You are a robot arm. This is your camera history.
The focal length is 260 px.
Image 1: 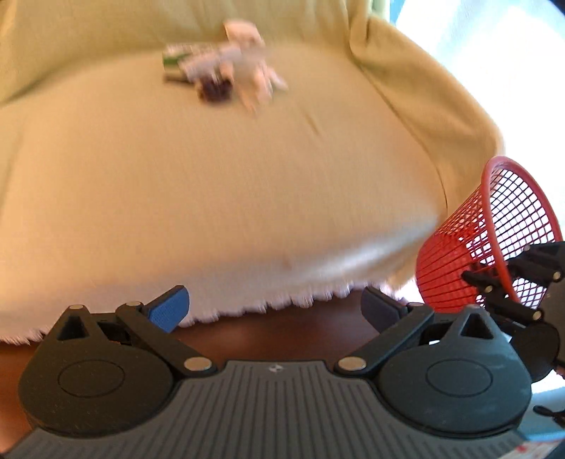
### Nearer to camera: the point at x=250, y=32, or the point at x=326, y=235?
The point at x=326, y=235 is in front.

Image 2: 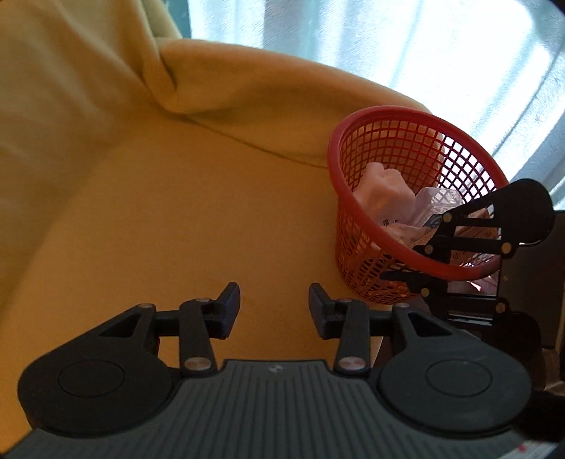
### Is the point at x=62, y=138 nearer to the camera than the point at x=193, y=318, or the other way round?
It looks like the point at x=193, y=318 is nearer.

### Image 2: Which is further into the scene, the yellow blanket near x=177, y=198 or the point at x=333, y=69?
The yellow blanket near x=177, y=198 is further away.

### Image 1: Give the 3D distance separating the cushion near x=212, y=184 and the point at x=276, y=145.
Approximately 125 mm.

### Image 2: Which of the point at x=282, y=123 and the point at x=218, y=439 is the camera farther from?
The more distant is the point at x=282, y=123.

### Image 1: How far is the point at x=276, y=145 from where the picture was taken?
Approximately 410 mm.

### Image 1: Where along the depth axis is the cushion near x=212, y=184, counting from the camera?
Approximately 356 mm.

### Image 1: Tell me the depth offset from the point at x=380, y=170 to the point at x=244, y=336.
Something like 195 mm.

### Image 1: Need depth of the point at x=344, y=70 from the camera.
It's 593 mm away.

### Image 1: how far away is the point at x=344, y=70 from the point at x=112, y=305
My estimate is 708 mm.

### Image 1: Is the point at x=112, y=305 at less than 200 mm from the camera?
No.

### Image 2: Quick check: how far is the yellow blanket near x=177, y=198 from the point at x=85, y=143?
Close to 209 mm.

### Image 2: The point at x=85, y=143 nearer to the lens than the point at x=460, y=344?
No.

